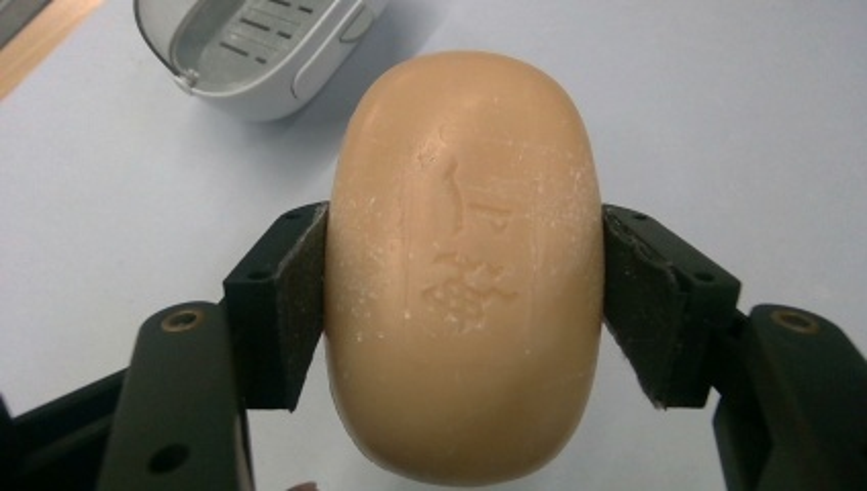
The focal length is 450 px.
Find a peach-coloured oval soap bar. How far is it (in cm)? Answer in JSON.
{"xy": [465, 246], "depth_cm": 7.8}
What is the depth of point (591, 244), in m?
0.086
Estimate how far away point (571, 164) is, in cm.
8.6
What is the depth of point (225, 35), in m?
0.223
